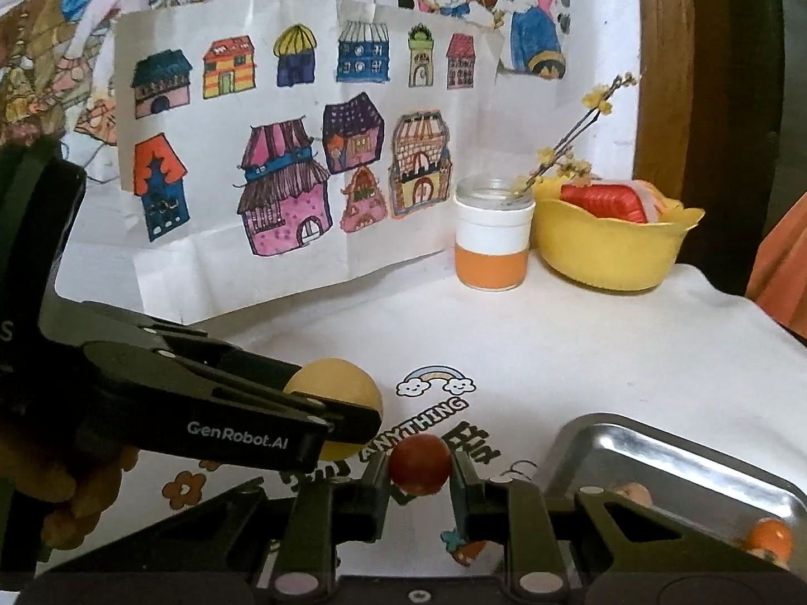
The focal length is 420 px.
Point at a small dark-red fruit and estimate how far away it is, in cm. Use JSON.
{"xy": [419, 462], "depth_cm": 13.4}
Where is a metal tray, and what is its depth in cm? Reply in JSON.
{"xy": [689, 453], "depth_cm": 22.8}
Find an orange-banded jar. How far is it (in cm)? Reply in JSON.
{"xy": [492, 246], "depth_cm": 39.9}
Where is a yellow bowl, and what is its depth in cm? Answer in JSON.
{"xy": [611, 257], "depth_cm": 38.3}
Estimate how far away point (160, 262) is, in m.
0.279
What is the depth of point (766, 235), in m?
0.510
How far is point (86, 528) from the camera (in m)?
0.121
